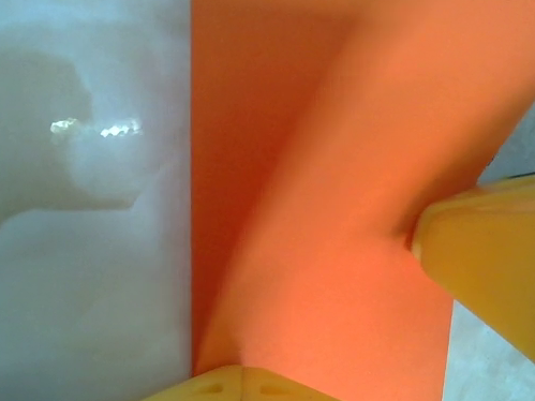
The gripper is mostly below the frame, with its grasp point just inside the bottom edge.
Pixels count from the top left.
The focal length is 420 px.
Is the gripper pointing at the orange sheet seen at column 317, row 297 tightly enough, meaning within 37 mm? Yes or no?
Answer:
Yes.
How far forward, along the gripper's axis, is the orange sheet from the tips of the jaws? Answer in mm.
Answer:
14 mm.
